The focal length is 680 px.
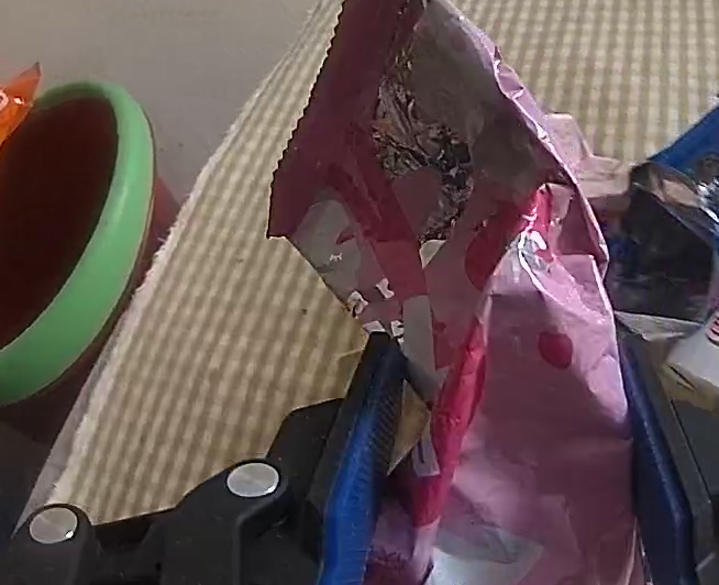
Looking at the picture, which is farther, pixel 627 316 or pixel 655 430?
pixel 627 316

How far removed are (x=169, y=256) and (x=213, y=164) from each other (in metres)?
0.07

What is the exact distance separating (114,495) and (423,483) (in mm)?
243

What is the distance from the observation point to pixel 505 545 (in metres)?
0.10

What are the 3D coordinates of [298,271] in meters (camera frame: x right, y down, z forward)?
(-0.030, -0.010, 0.326)

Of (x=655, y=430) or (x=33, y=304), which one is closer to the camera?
(x=655, y=430)

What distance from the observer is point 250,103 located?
0.41 metres

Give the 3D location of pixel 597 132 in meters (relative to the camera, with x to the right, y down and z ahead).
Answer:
(0.115, -0.077, 0.308)

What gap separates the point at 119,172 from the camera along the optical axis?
1.199ft

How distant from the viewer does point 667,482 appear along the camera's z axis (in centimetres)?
7.8

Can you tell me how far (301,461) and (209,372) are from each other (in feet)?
0.76

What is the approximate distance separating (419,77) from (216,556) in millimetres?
80

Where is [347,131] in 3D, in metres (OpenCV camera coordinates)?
(-0.002, -0.028, 0.117)

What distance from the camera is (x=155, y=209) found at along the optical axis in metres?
0.39

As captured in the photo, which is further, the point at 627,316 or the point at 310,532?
the point at 627,316

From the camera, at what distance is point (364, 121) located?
0.12 m

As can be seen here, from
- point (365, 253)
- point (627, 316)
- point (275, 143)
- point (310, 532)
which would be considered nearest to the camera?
point (310, 532)

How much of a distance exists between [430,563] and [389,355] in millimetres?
35

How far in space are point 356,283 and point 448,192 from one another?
0.02m

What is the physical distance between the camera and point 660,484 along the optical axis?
80 mm

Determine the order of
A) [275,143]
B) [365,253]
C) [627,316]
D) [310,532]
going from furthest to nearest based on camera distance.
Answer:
[275,143] → [627,316] → [365,253] → [310,532]

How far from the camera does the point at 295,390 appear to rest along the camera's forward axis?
292 millimetres

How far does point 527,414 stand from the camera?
0.10 meters
